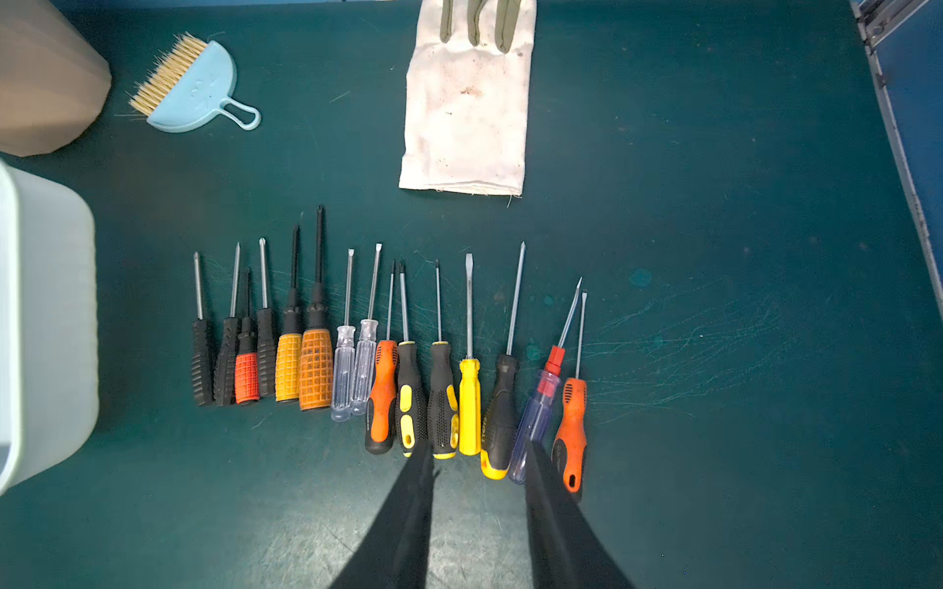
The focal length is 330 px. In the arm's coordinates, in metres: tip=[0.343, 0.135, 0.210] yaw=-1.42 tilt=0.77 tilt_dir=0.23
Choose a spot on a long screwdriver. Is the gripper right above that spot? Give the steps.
Long screwdriver: at (535, 420)
Going straight down, the gripper lands at: (493, 427)
Gap right in the picture ≈ 0.035 m
Gap up in the picture ≈ 0.005 m
Picture right, in the arm's axes = (cos(yaw), sin(yaw)) = (cos(-1.42), sin(-1.42)) = (0.150, -0.989)
Picture up, in the arm's axes = (-sin(yaw), cos(yaw)) = (0.989, 0.150)
Move = gap right × picture right + gap up × picture up = 0.035 × (0.150, -0.989) + 0.005 × (0.989, 0.150) = (0.010, -0.034) m
New position = tip + move = (0.343, 0.135) + (0.010, -0.034) = (0.353, 0.101) m
Length of the move = √(0.010² + (-0.034)²) = 0.035 m
Lined up (within 0.02 m)? 0.035 ≥ 0.02, so no
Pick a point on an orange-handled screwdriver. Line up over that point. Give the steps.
Orange-handled screwdriver: at (381, 418)
Going straight down, the gripper lands at: (493, 427)
Gap right in the picture ≈ -0.090 m
Gap up in the picture ≈ 0.005 m
Picture right, in the arm's axes = (cos(yaw), sin(yaw)) = (cos(-1.42), sin(-1.42)) = (0.150, -0.989)
Picture up, in the arm's axes = (-sin(yaw), cos(yaw)) = (0.989, 0.150)
Move = gap right × picture right + gap up × picture up = -0.090 × (0.150, -0.989) + 0.005 × (0.989, 0.150) = (-0.009, 0.090) m
New position = tip + move = (0.343, 0.135) + (-0.009, 0.090) = (0.334, 0.225) m
Length of the move = √((-0.009)² + 0.090²) = 0.090 m
Already lined up (within 0.02 m)? 0.090 ≥ 0.02, so no
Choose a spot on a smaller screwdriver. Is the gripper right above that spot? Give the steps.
Smaller screwdriver: at (201, 366)
Going straight down, the gripper lands at: (493, 427)
Gap right in the picture ≈ -0.264 m
Gap up in the picture ≈ 0.043 m
Picture right, in the arm's axes = (cos(yaw), sin(yaw)) = (cos(-1.42), sin(-1.42)) = (0.150, -0.989)
Picture up, in the arm's axes = (-sin(yaw), cos(yaw)) = (0.989, 0.150)
Move = gap right × picture right + gap up × picture up = -0.264 × (0.150, -0.989) + 0.043 × (0.989, 0.150) = (0.003, 0.268) m
New position = tip + move = (0.343, 0.135) + (0.003, 0.268) = (0.346, 0.403) m
Length of the move = √(0.003² + 0.268²) = 0.268 m
Lined up (within 0.02 m)? 0.268 ≥ 0.02, so no
